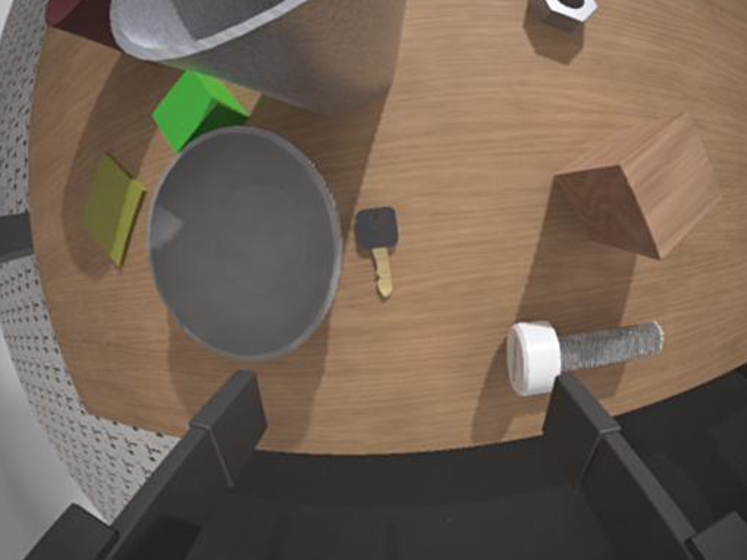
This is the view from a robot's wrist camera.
To point the jaws dead-on at the tile near (113,207), how much should they move horizontally and vertically in the gripper's frame? Answer in a sentence.
To face the tile near (113,207) head-on, the hand should translate 0.210 metres left and 0.080 metres up.
Which way is the bolt, left or right of the gripper jaws? Answer in a sentence.
Relative to my fingers, the bolt is on my right.
Where does the block near (197,110) sit, left or right, with respect to the gripper? Answer in a sentence.
Relative to the end effector, the block near (197,110) falls on the left.
The key — left of the gripper or not? True or false?
True.
Sideways, where's the cup near (286,40) compared to the fingertips? Answer in a sentence.
The lateral offset of the cup near (286,40) from the gripper fingertips is 0.025 metres left.
How much does the wrist need to advance for the fingertips to be even with the block near (197,110)? Answer in a sentence.
Measured along the approach axis, the fingertips are short of the block near (197,110) by 0.044 metres.
Which horizontal and vertical shift centers the end effector on the bowl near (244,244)? Answer in a sentence.
To face the bowl head-on, the hand should translate 0.090 metres left and 0.049 metres up.
